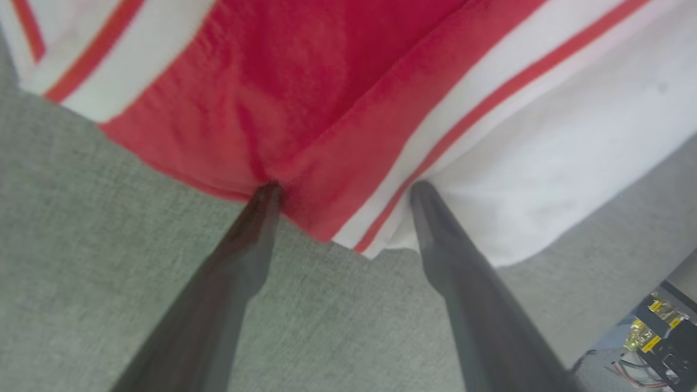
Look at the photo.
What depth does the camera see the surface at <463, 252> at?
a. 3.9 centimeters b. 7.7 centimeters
b
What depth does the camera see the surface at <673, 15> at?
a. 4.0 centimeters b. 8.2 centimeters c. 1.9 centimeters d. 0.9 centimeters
b
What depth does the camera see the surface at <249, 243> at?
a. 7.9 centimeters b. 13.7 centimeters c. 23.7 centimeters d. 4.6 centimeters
a
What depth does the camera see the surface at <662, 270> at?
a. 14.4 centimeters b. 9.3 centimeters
a
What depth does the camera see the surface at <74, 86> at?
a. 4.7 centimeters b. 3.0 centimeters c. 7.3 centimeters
c
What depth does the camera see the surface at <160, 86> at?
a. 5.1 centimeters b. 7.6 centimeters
b
